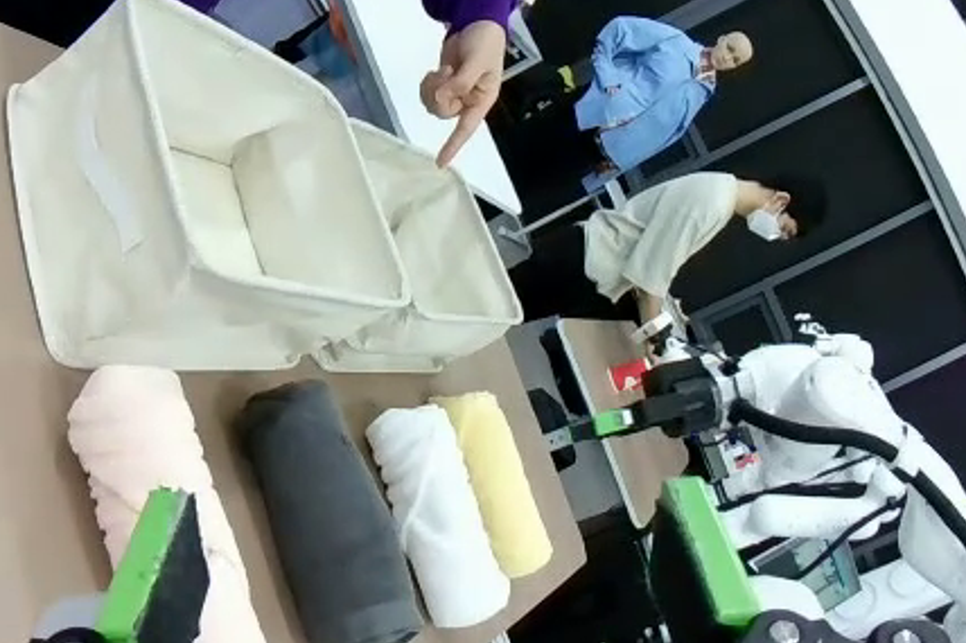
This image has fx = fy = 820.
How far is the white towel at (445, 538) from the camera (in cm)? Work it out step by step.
Physical size: about 21.1 cm
Edges: (398, 409), (477, 623)
Apparent size = sqrt((477 - 398)^2 + (623 - 409)^2) = 228 px
Distance = focal length * physical size / apparent size = 820 * 21.1 / 228 = 75.9 cm
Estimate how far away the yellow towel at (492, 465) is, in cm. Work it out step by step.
Physical size: about 21.7 cm
Edges: (463, 394), (534, 570)
Apparent size = sqrt((534 - 463)^2 + (570 - 394)^2) = 190 px
Distance = focal length * physical size / apparent size = 820 * 21.7 / 190 = 93.7 cm
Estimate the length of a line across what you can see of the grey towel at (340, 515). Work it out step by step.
Physical size: about 8.6 cm
Edges: (274, 537), (383, 501)
Apparent size = sqrt((383 - 274)^2 + (537 - 501)^2) = 115 px
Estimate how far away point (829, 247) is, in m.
3.922
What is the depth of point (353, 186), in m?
0.715
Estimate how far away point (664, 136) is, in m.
2.823
